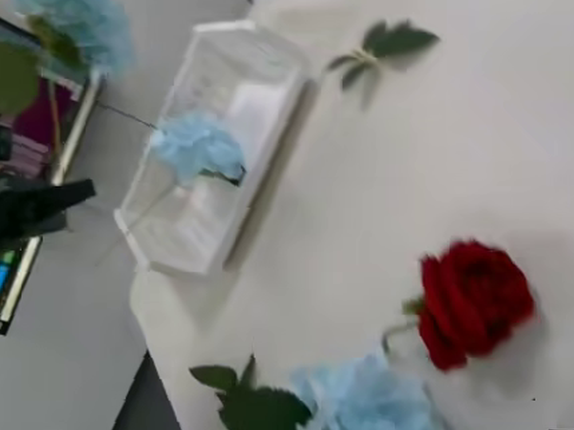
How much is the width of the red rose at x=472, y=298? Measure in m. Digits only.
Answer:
0.081
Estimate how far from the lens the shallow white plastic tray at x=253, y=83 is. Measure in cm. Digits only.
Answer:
90.8
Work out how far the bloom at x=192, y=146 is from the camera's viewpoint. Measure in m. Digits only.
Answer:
0.773
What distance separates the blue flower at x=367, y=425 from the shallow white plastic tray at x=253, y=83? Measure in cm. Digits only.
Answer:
66.0
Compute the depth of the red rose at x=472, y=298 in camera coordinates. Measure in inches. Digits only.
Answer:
13.9
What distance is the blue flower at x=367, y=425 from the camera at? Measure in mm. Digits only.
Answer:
356
